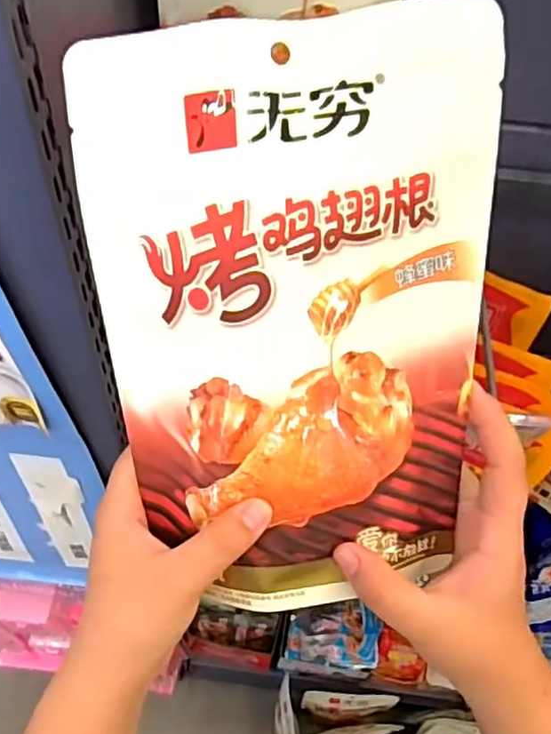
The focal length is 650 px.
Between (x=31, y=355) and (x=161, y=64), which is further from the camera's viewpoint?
(x=31, y=355)

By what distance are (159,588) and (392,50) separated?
0.768ft

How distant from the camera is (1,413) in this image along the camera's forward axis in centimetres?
50.9

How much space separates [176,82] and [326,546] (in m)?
0.205

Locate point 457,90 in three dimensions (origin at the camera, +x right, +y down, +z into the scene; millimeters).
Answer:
(67, -98, 278)

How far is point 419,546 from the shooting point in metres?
0.330

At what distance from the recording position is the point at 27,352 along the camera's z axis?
44.1 centimetres

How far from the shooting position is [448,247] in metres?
0.296

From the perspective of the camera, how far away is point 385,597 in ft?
0.972

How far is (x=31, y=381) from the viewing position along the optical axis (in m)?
0.467

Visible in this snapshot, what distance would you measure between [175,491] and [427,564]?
0.453 feet

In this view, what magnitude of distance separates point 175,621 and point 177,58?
23.0 cm

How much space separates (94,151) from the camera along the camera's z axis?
10.98 inches

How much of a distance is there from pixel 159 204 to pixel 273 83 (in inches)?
2.39

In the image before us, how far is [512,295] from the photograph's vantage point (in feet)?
2.116

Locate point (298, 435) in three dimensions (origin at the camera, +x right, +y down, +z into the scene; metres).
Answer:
(0.010, 0.033, 0.293)

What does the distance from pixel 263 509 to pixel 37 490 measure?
0.375 m

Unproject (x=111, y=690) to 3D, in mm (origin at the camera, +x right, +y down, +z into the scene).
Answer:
(-75, 148, 271)

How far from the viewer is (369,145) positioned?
0.277 metres
